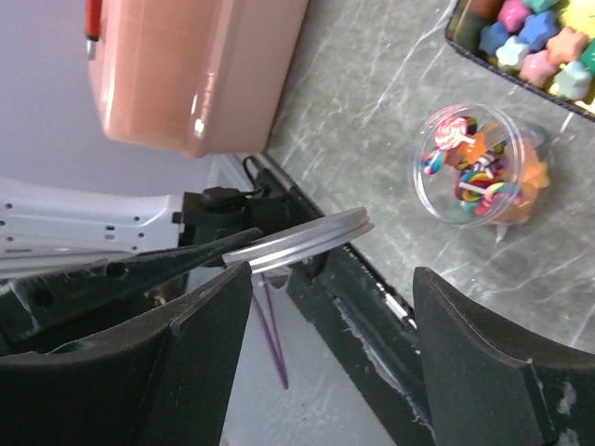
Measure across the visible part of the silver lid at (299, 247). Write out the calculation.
Actual span ≈ 1.6 cm
Opposite edges: (293, 228), (304, 259)
Span in the image = √((304 - 293)² + (259 - 228)²) = 33 px
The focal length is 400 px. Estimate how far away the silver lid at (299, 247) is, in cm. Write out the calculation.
Depth = focal length · actual span / span in the image = 400 · 1.6 / 33 = 19.4 cm
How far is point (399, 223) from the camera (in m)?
0.394
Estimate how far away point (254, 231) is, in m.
0.232
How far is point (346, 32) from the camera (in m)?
0.455
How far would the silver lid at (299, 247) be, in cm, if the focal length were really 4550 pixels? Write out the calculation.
Depth = focal length · actual span / span in the image = 4550 · 1.6 / 33 = 220.6 cm
